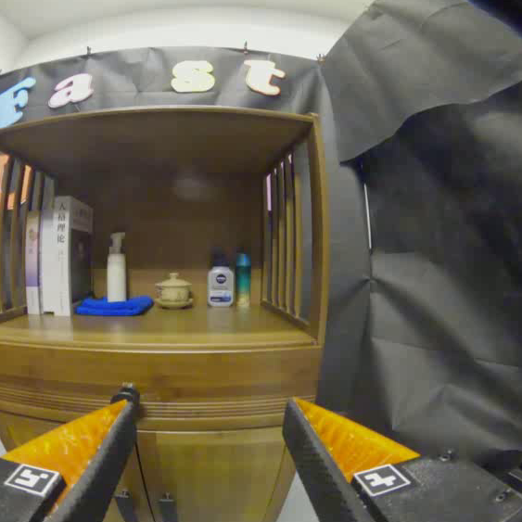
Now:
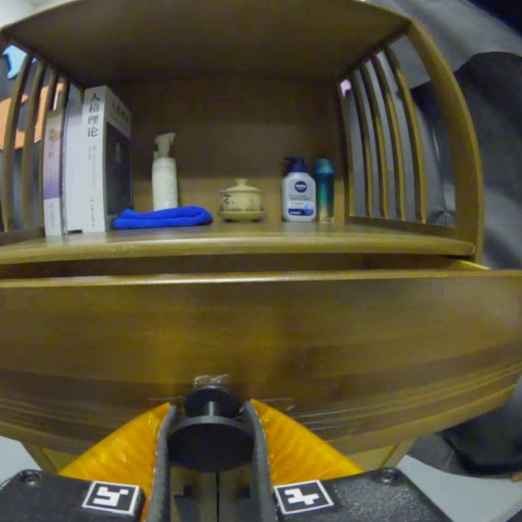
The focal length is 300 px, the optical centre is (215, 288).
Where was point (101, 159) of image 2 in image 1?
[67, 260]
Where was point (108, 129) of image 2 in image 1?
[73, 233]
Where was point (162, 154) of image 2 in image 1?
[115, 250]
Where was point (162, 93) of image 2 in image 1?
[119, 191]
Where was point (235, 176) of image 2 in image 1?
[170, 270]
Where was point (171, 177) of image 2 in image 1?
[121, 270]
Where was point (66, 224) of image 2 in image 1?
[42, 308]
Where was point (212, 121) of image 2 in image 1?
[156, 220]
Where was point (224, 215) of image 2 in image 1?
[160, 304]
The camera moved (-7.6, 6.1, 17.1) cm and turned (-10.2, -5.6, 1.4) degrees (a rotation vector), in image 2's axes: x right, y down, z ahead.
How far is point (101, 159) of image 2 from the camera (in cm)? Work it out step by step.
Same point in image 1: (67, 260)
Lens distortion: too large to triangulate
Estimated depth ≈ 36.1 cm
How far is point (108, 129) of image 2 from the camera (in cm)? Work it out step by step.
Same point in image 1: (73, 233)
Lens distortion: too large to triangulate
Estimated depth ≈ 36.9 cm
